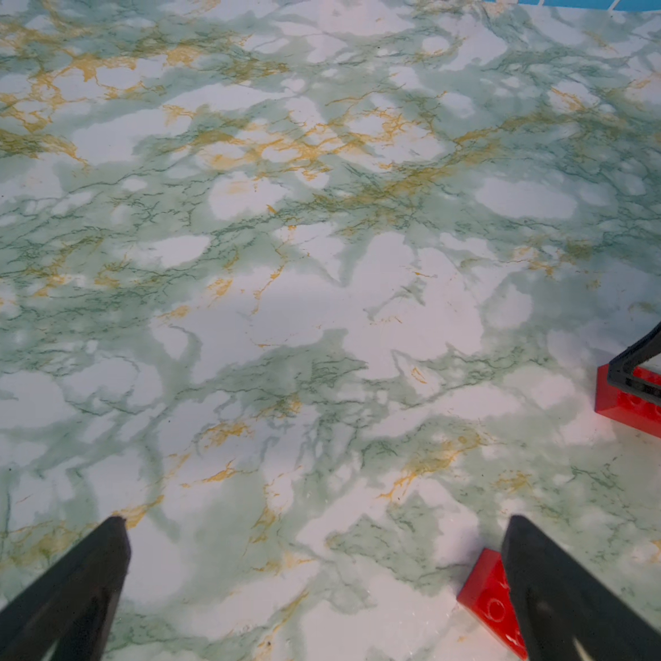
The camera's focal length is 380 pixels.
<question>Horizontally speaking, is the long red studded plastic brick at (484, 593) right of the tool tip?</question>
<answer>yes</answer>
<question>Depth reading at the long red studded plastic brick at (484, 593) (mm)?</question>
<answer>197 mm</answer>
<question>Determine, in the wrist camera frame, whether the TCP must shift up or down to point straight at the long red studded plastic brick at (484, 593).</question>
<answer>down</answer>
